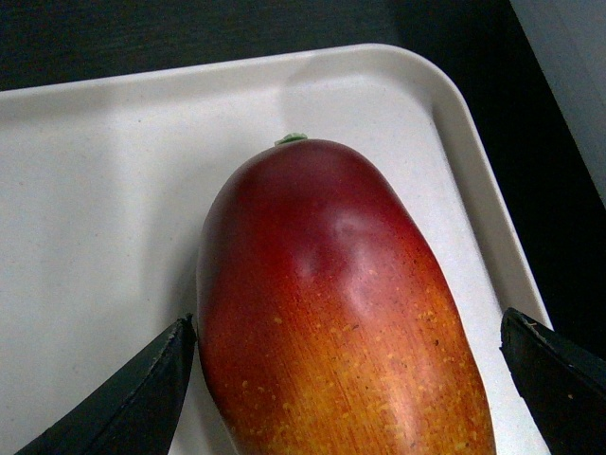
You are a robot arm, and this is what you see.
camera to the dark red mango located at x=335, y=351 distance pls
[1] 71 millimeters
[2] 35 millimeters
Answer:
1
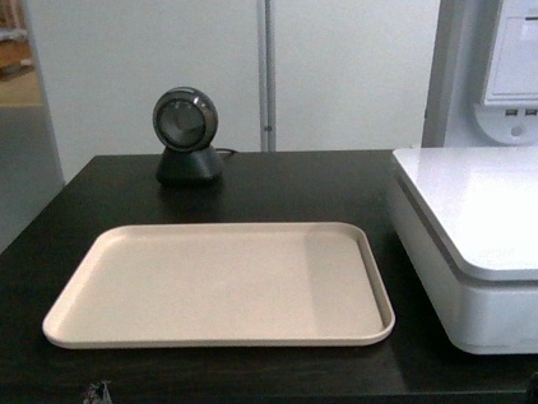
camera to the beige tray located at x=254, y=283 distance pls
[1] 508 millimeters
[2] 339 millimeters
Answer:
1
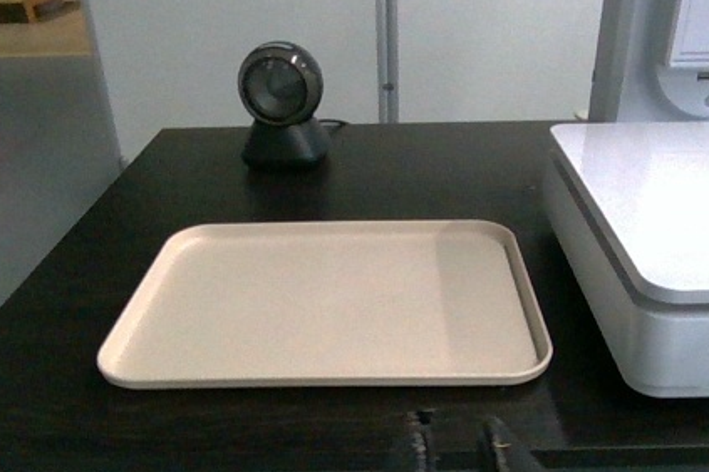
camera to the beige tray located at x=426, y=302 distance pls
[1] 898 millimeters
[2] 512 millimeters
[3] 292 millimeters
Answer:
2
